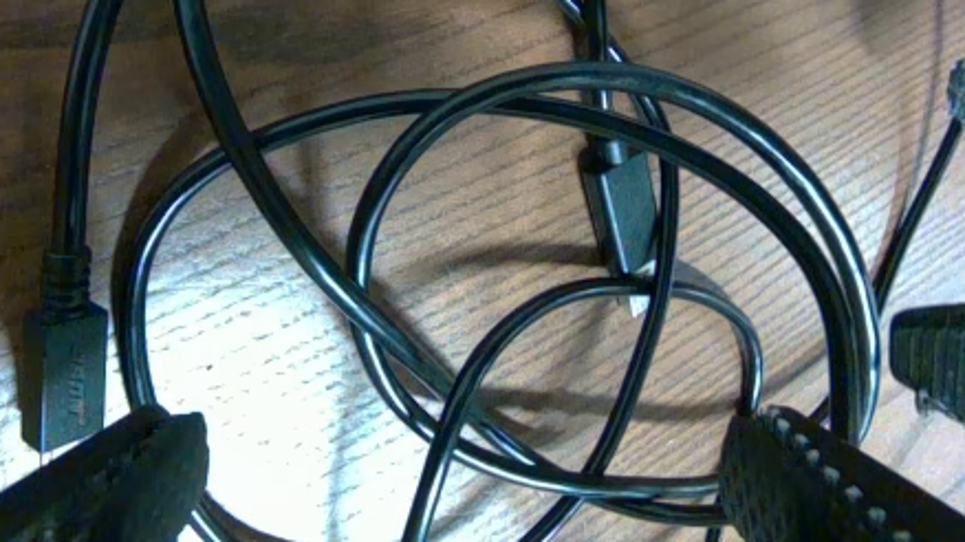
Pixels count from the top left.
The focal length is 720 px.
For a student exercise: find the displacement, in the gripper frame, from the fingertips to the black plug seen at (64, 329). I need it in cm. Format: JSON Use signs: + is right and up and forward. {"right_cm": -6.0, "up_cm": 0.7, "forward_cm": 1.7}
